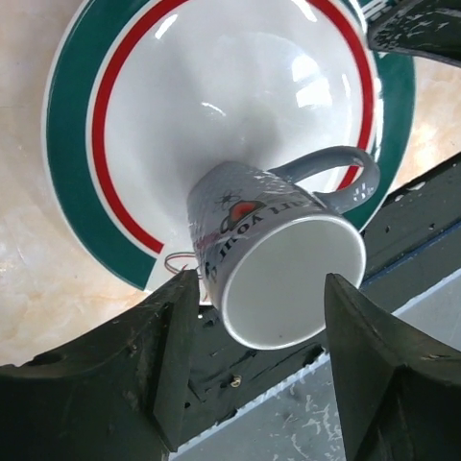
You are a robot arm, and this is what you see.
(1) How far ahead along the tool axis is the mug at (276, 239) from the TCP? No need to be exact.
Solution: 2 cm.
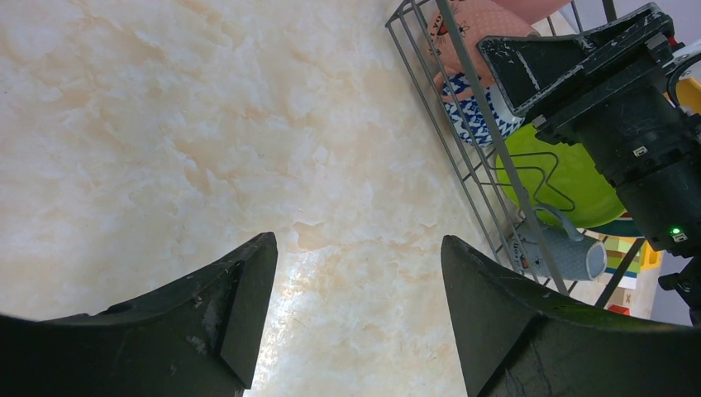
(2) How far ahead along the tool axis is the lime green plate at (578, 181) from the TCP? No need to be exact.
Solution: 19 cm.
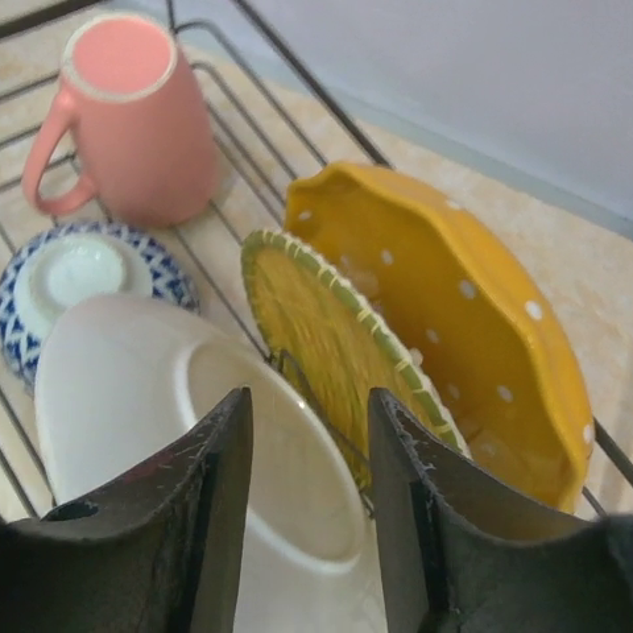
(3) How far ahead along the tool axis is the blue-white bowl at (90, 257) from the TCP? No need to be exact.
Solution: 14 cm.
